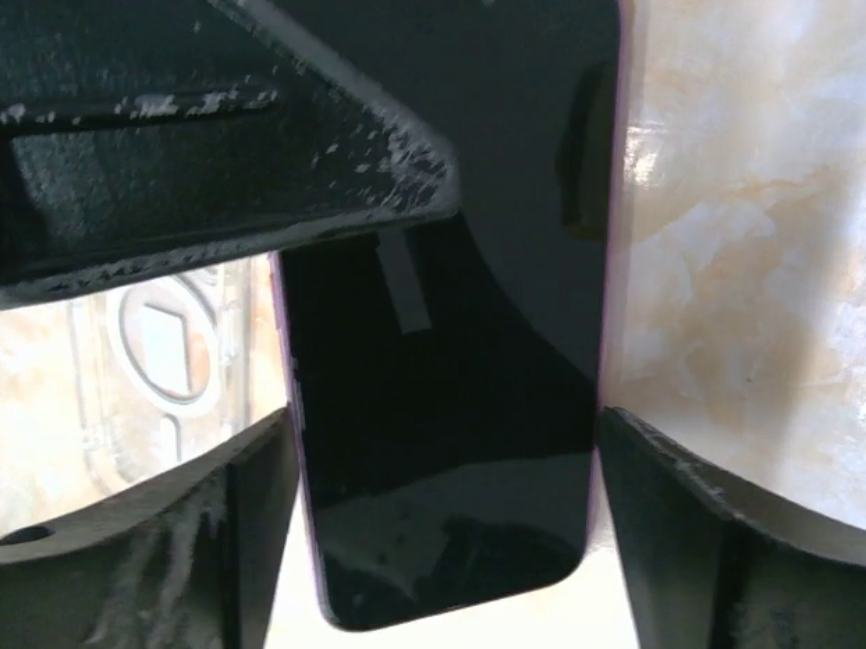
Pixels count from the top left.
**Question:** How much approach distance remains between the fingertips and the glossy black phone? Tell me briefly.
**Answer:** Close to 7 mm.

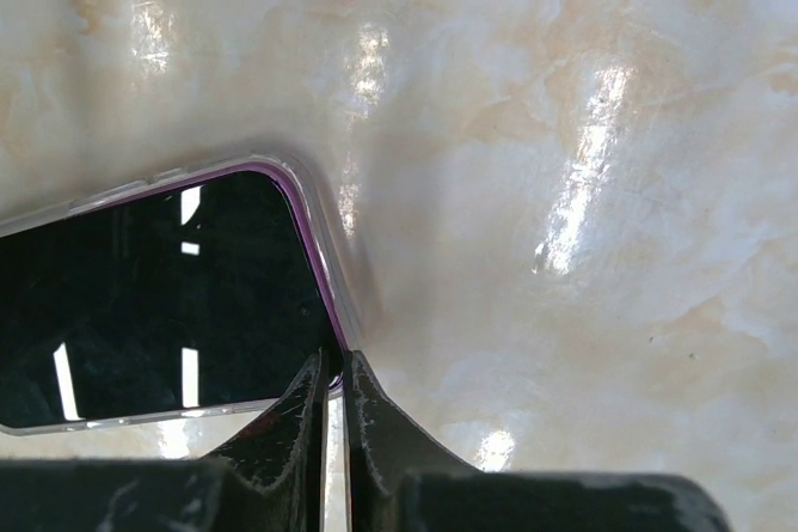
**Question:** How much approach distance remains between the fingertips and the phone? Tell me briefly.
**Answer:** Close to 19 mm.

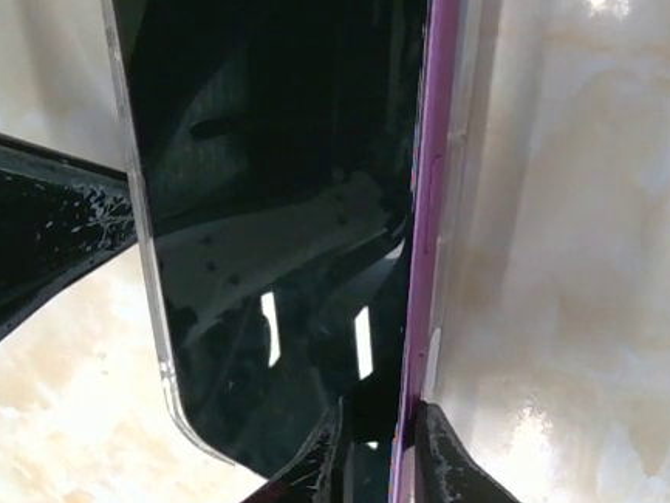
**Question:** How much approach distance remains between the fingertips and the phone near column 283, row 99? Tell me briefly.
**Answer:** Close to 31 mm.

